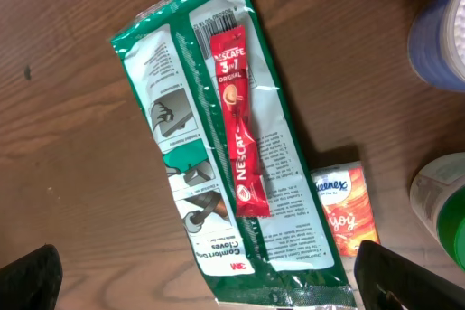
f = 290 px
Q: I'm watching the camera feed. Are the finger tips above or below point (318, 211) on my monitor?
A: below
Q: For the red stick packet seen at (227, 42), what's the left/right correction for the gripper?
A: right 1.9 cm
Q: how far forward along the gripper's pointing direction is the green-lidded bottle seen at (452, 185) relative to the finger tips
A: 8.9 cm
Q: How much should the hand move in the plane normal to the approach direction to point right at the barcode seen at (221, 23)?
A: right 1.5 cm, up 7.5 cm
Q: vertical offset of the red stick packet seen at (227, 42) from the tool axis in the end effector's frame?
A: up 6.1 cm
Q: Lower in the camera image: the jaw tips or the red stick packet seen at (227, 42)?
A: the jaw tips
